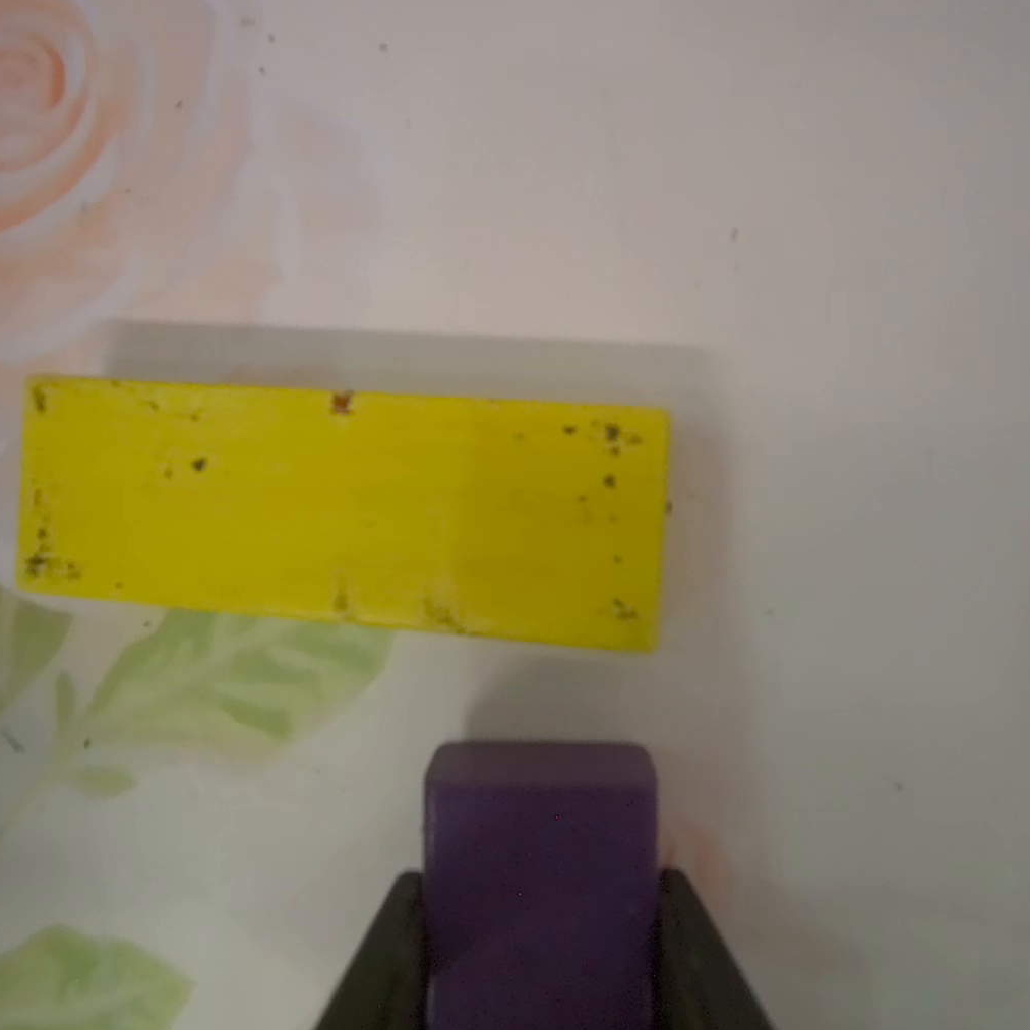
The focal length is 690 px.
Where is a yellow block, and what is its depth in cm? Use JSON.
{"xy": [342, 515], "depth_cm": 8.9}
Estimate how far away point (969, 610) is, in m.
0.093
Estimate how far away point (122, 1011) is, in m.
0.111
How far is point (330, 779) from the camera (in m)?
0.105
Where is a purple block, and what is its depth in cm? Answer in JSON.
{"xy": [540, 882], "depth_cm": 8.5}
